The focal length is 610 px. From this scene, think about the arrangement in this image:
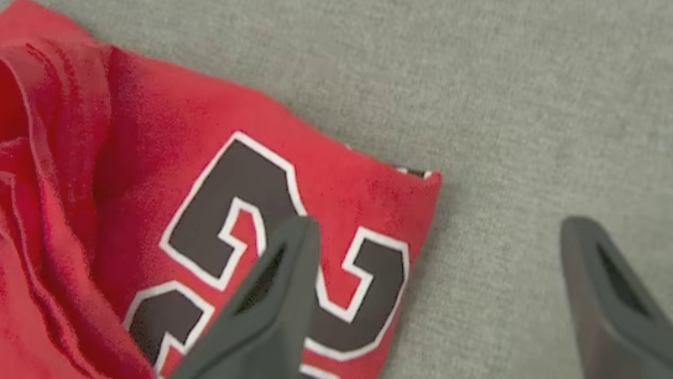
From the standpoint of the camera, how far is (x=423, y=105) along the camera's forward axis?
223 millimetres

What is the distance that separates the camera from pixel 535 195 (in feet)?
0.67

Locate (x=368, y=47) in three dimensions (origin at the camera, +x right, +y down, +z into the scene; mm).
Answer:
(12, -55, 236)

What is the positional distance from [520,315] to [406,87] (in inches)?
3.64

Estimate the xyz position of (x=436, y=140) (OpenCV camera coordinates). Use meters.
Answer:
(0.036, -0.018, 0.218)

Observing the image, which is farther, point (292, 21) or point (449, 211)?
point (292, 21)

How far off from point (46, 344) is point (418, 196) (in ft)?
0.42

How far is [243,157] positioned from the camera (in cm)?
20.3

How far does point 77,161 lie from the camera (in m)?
0.21

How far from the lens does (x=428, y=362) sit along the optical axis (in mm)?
204

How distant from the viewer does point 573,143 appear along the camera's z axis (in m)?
0.20

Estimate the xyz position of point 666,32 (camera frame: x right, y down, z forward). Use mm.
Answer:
(116, -56, 202)

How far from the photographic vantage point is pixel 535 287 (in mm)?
197

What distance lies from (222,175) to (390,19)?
0.09 meters

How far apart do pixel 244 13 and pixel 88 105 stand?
3.07 inches

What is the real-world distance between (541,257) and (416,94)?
75 millimetres

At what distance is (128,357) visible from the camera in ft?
0.66

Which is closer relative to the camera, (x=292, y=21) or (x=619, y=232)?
(x=619, y=232)

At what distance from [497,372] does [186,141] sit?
13.2 cm

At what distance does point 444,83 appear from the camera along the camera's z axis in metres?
0.22

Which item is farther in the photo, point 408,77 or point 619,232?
point 408,77
